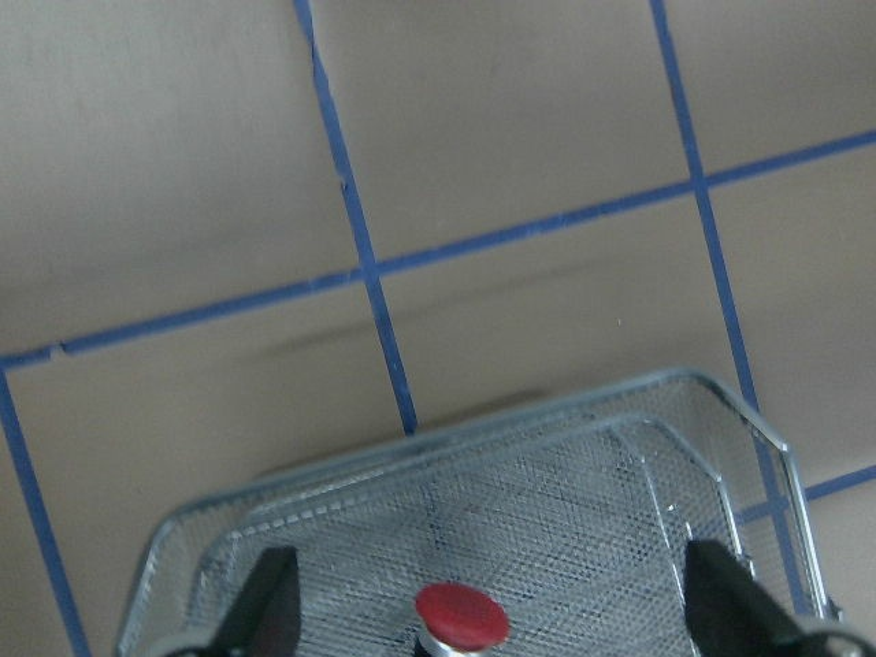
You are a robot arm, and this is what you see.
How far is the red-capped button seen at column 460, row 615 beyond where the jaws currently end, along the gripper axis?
About 5.6 in, forward only.
